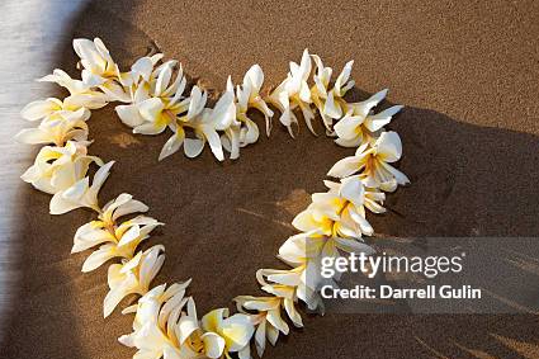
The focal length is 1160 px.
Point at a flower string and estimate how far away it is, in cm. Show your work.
Pixel: (218, 133)
Endpoints: (32, 168), (370, 228)
Size in the image = √((370 - 32)² + (228 - 168)²) = 343 px
Real size ≈ 35.0 cm
Depth = focal length × real size / size in the image = 1160 × 35.0 / 343 = 118.4 cm
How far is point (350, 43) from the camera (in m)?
1.306
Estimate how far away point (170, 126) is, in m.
1.220
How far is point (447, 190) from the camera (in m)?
1.229
